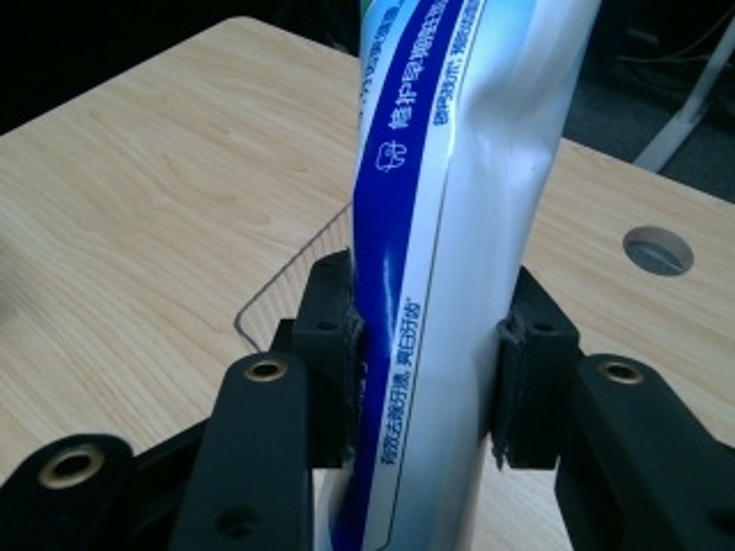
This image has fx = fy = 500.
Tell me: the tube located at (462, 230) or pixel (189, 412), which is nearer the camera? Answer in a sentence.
Between the tube located at (462, 230) and pixel (189, 412), the one that comes first in depth is the tube located at (462, 230).
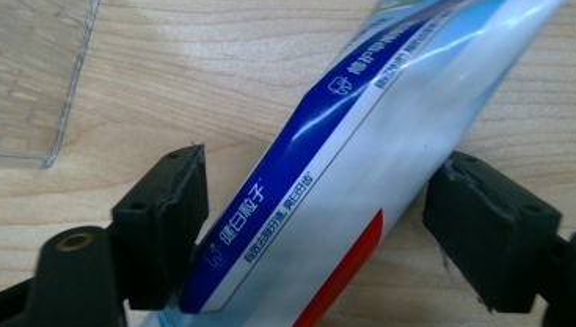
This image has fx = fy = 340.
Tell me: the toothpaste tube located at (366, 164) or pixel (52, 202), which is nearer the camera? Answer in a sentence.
Between the toothpaste tube located at (366, 164) and pixel (52, 202), the one that comes first in depth is the toothpaste tube located at (366, 164).
